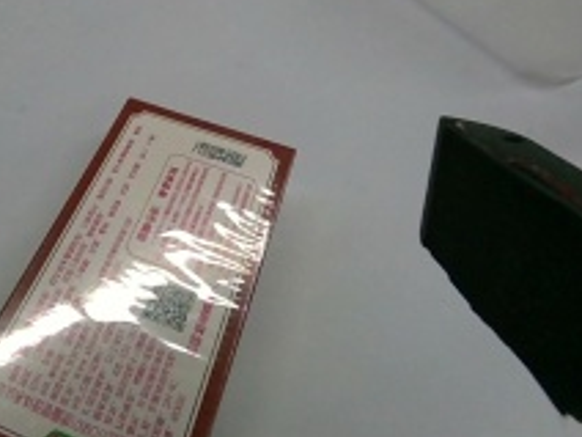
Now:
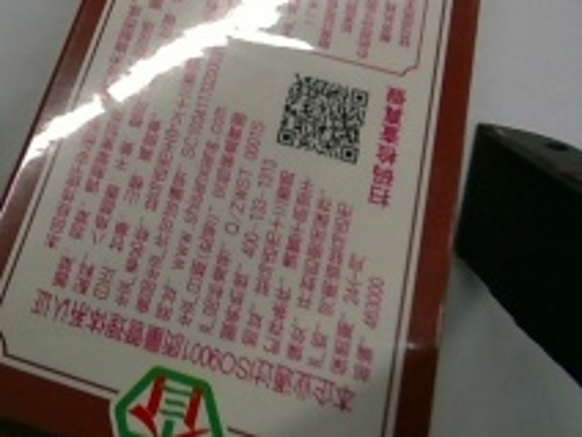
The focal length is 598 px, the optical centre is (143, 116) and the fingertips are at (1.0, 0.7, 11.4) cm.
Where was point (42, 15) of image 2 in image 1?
[28, 231]
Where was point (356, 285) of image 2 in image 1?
[170, 397]
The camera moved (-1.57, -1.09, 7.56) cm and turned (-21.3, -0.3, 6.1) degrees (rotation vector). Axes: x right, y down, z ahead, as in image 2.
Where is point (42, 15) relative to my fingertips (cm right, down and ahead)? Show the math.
Same point in image 1: (28, 231)
Lens distortion: small
Corrected for the turn = (28, 231) rotated by (21.3, 0.3, -6.1) degrees = (33, 18)
Disparity in x = 33 - 42 = -9 px, too small to triangulate
Depth by eye ≈ 12.1 cm
Right of the camera = (x - centre x) * depth / focal length = (42 - 143) * 12.1 / 598 = -2.0 cm
Down from the camera = (y - centre y) * depth / focal length = (15 - 116) * 12.1 / 598 = -2.0 cm
Offset = (right, down, depth) - fingertips = (-2.0, -2.0, 12.1) - (1.0, 0.7, 11.4) = (-3.0, -2.7, 0.7) cm
Would the fingertips close on that exact spot? no
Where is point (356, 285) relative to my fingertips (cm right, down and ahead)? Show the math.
Same point in image 1: (170, 397)
Lens distortion: small
Corrected for the turn = (170, 397) rotated by (21.3, 0.3, -6.1) degrees = (186, 153)
Disparity in x = 186 - 356 = -170 px
Pixels from centre = 186 - 143 = 43 px
Depth = (focal length * move right - pixels from centre * move ahead) / disparity = (598 * (-1.57) - 43 * 7.56) / (-170) = (-938.86 - 325.08) / (-170) = -1263.94 / (-170) = 7.4 cm
Right of the camera = (x - centre x) * depth / focal length = (356 - 143) * 7.4 / 598 = 2.6 cm
Down from the camera = (y - centre y) * depth / focal length = (285 - 116) * 7.4 / 598 = 2.1 cm
Offset = (right, down, depth) - fingertips = (2.6, 2.1, 7.4) - (1.0, 0.7, 11.4) = (1.6, 1.4, -4.0) cm
Would the fingertips close on that exact spot? maybe
